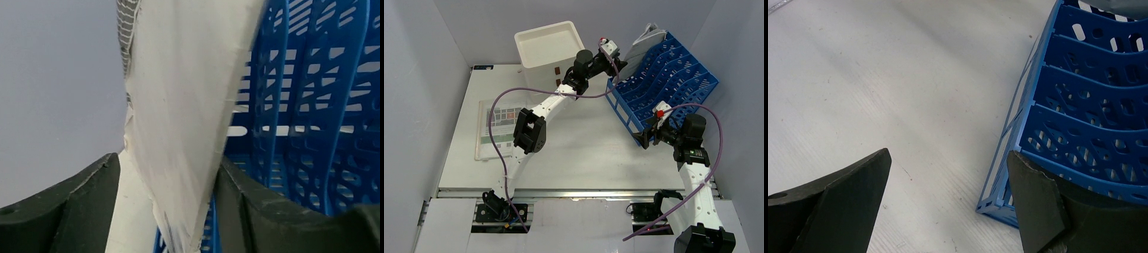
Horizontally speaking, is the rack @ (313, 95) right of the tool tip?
Yes
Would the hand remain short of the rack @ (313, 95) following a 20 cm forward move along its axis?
No
